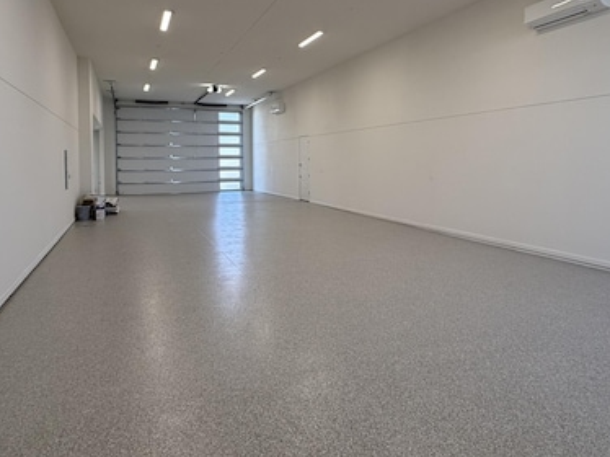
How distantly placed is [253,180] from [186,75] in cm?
669

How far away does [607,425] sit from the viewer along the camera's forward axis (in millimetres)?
2272

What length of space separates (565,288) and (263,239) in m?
4.43

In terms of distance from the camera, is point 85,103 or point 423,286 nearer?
point 423,286

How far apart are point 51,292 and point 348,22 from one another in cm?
616

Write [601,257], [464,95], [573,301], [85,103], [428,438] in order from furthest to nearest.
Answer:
[85,103]
[464,95]
[601,257]
[573,301]
[428,438]

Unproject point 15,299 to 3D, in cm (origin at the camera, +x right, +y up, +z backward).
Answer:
(-275, -64, -425)

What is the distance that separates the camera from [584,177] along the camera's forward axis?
5224 millimetres

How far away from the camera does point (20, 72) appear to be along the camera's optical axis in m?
4.37

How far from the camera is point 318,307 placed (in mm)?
3964

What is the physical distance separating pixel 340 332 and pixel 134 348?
58.6 inches

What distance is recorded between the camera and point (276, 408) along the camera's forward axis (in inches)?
95.4

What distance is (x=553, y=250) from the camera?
5751 millimetres

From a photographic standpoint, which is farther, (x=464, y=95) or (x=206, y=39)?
(x=206, y=39)

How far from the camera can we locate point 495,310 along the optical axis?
12.6ft

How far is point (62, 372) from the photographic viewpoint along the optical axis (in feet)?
9.30

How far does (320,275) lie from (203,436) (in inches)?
116

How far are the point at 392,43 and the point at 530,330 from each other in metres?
6.95

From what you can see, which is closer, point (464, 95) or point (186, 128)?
point (464, 95)

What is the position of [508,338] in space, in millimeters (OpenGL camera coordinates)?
(1501, -783, -3283)

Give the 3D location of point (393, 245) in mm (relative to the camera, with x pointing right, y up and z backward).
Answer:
(1382, -215, -6726)

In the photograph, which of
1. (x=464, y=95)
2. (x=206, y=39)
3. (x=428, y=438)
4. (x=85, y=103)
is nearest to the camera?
(x=428, y=438)

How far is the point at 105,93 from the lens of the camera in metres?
14.8
